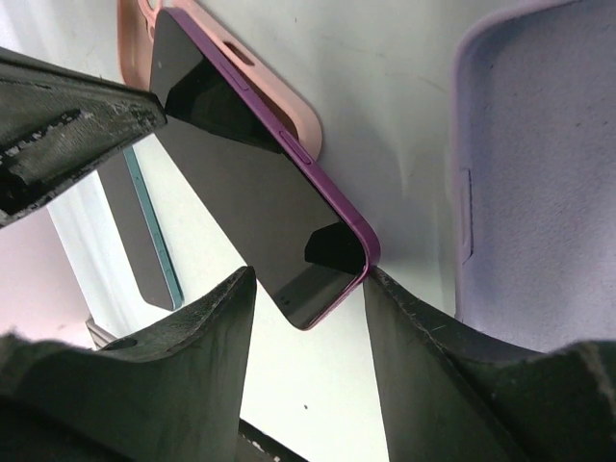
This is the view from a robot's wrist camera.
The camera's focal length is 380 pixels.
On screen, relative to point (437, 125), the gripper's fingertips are lower.
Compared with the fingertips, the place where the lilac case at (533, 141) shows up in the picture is higher.
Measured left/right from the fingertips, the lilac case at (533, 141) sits 6.1cm to the right.
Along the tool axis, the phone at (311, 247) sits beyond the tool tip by 1.1cm.
